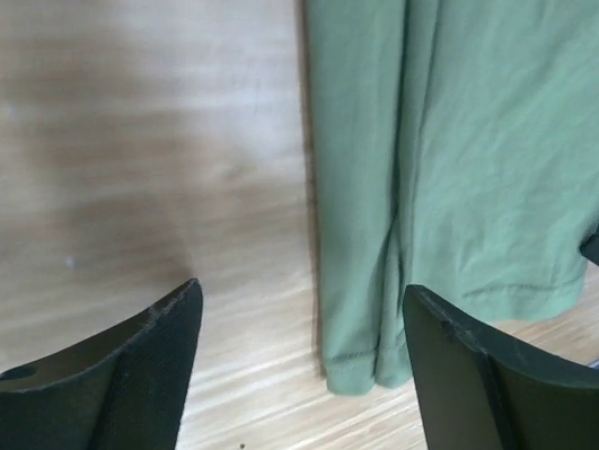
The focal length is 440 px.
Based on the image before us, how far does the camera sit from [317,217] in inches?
6.52

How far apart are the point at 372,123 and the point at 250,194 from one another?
2.01 inches

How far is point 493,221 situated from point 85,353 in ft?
0.616

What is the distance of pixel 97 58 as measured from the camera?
113 millimetres

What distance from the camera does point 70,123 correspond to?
0.116m

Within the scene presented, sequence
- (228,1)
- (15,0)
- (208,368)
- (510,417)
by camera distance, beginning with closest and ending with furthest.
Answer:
(510,417) → (15,0) → (228,1) → (208,368)

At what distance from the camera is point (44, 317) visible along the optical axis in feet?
0.435

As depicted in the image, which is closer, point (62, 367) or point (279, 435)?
point (62, 367)

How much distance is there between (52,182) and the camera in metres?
0.119

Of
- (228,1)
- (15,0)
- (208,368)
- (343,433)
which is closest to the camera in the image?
(15,0)

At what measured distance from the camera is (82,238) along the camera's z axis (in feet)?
0.422

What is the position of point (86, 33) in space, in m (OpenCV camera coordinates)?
(-0.052, -0.046, 0.110)

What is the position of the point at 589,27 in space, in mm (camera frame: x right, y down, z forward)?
(126, -86, 188)

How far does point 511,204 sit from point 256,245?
132 mm

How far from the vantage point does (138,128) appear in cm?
12.4

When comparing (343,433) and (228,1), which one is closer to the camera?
(228,1)

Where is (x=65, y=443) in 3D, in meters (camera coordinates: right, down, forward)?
(-0.035, 0.033, 0.066)

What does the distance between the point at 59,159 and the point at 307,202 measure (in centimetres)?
7.9

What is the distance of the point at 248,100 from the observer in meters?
0.135

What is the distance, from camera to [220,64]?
0.418ft

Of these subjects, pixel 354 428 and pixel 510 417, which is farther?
pixel 354 428

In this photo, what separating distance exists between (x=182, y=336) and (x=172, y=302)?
0.011 meters

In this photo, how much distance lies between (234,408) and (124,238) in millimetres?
93
